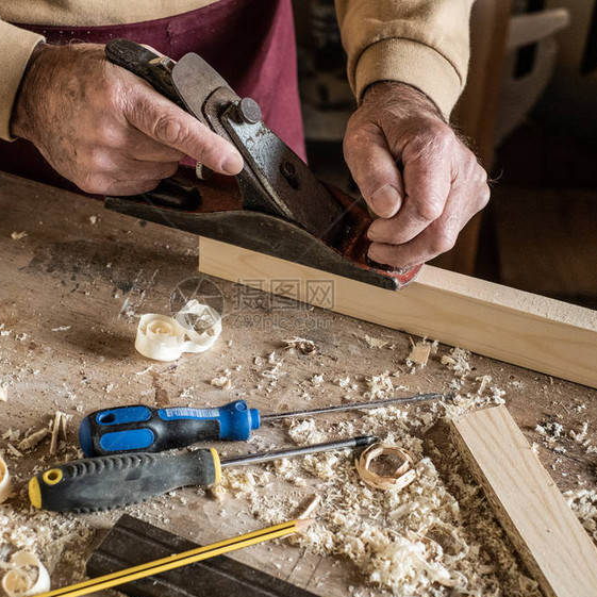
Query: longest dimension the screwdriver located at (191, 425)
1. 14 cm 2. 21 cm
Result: 2.
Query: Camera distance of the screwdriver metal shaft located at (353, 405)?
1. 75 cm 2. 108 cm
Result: 1.
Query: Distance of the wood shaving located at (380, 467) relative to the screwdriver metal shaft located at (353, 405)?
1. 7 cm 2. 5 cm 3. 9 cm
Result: 2.
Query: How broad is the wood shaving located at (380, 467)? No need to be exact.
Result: 4 cm.
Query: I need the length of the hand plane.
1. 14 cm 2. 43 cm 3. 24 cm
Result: 3.
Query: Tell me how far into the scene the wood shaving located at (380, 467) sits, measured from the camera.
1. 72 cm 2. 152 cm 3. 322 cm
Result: 1.
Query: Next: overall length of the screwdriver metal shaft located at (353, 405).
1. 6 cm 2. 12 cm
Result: 2.
